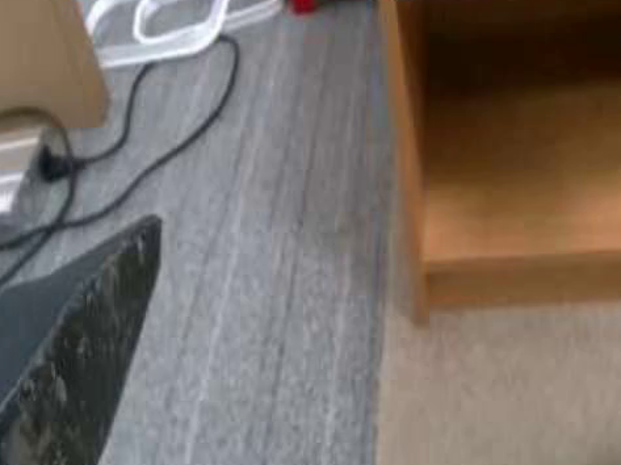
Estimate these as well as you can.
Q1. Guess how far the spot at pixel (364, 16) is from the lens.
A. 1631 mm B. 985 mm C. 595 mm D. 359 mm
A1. B

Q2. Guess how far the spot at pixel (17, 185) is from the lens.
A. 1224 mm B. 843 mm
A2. B

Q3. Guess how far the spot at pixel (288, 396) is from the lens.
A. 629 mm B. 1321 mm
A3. A

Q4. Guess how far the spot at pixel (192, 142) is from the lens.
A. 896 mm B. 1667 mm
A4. A

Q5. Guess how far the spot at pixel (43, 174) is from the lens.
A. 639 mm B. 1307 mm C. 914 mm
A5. C

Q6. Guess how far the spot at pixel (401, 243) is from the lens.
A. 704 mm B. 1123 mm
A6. A

